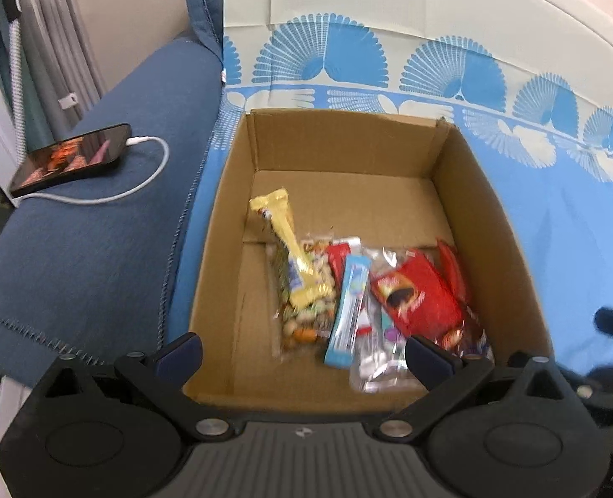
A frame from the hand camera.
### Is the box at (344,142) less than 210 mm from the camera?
No

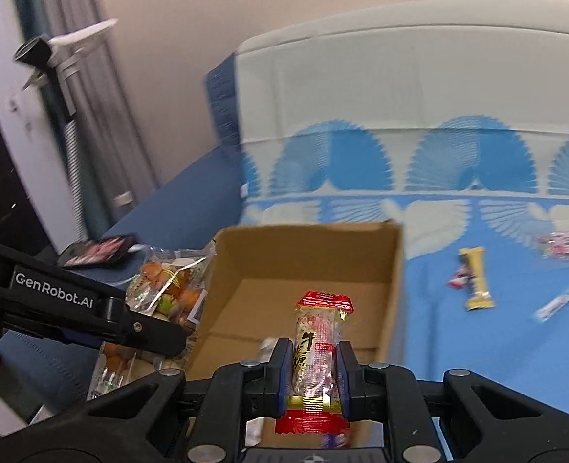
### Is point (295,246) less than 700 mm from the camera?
Yes

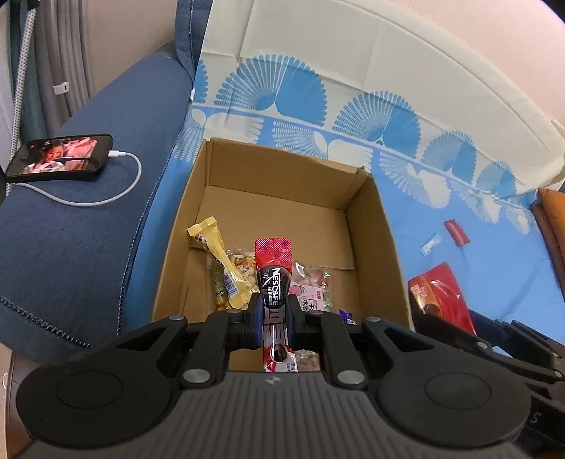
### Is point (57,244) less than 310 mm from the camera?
Yes

